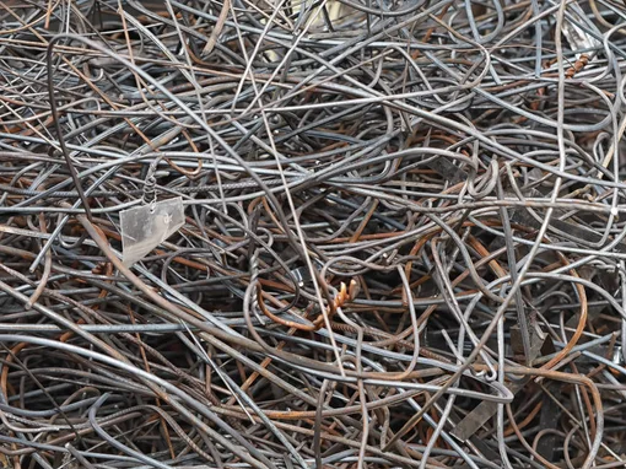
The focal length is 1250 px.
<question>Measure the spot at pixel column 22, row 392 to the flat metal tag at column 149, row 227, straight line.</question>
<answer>1.3 feet.</answer>
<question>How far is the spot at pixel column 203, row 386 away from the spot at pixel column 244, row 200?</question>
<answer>0.9 feet.</answer>
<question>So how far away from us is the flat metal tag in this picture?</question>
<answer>5.4 feet.</answer>
